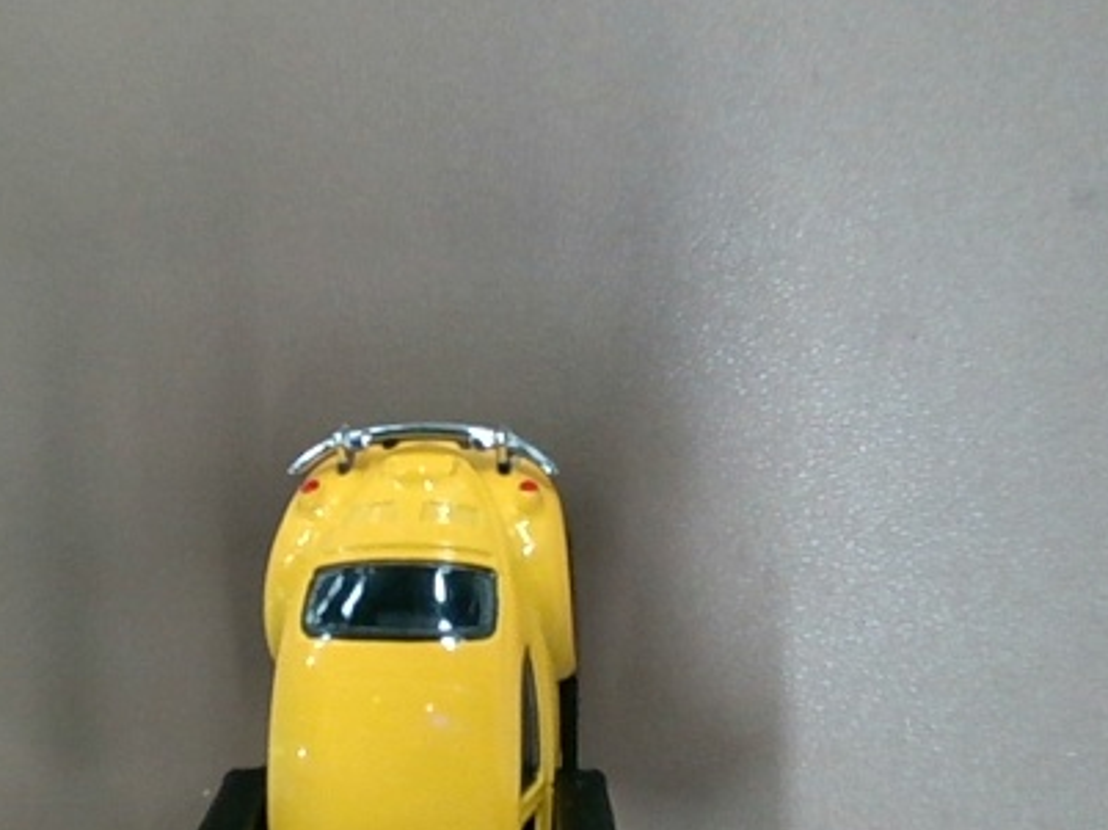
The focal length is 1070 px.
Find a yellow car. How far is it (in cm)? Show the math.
Location: (420, 627)
Opposite edges: (268, 750), (563, 750)
Apparent span = 563 − 268 = 295 px
Actual span ≈ 3.8 cm
Distance = focal length × actual span / apparent span = 1070 × 3.8 / 295 = 13.8 cm
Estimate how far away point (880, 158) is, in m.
0.163
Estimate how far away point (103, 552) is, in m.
0.176
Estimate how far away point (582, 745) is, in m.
0.170
